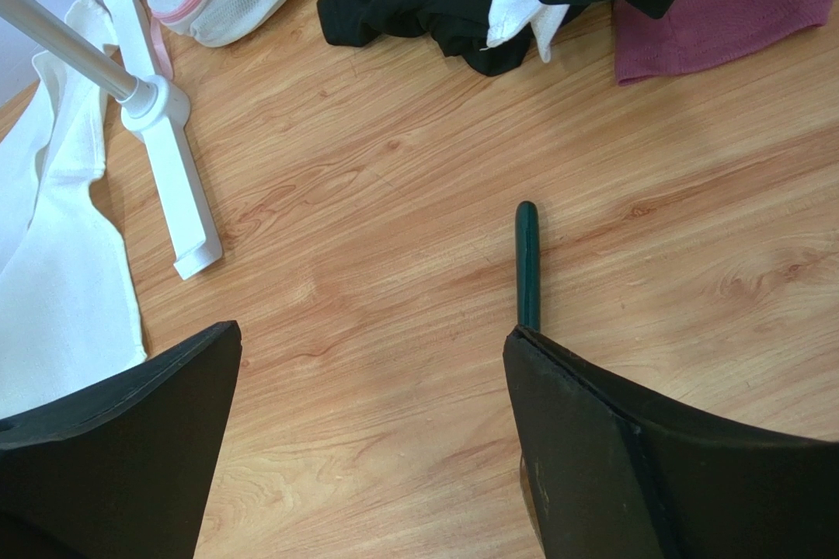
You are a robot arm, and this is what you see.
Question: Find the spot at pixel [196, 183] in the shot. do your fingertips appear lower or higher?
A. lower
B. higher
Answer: A. lower

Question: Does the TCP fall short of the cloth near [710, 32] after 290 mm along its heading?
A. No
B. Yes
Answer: A. No

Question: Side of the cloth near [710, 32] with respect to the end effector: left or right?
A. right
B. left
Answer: A. right

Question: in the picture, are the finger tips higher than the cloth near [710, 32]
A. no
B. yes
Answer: A. no

